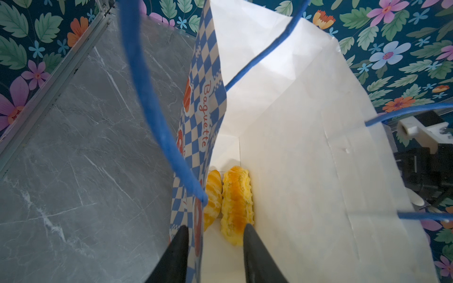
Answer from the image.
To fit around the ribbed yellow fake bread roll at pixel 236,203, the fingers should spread 60 millimeters.
